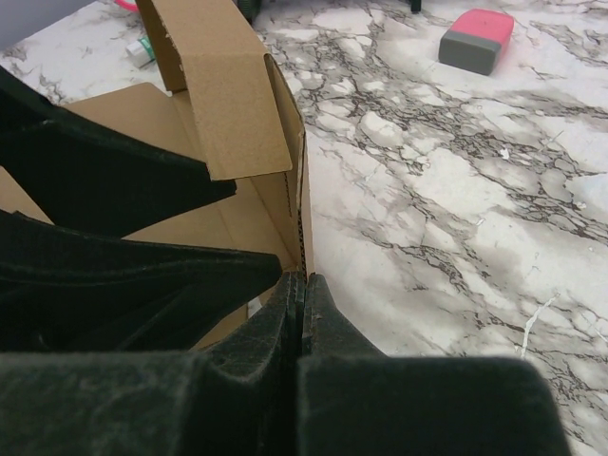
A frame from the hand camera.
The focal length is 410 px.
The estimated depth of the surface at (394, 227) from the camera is 24.4 centimetres.
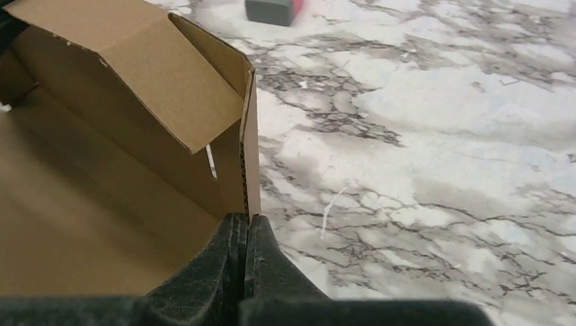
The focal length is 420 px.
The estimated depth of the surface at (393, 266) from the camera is 23.3 centimetres.
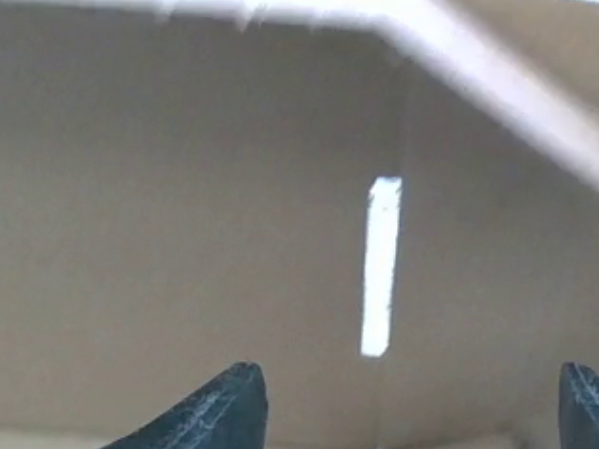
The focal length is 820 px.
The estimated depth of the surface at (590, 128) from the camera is 11.5 centimetres.
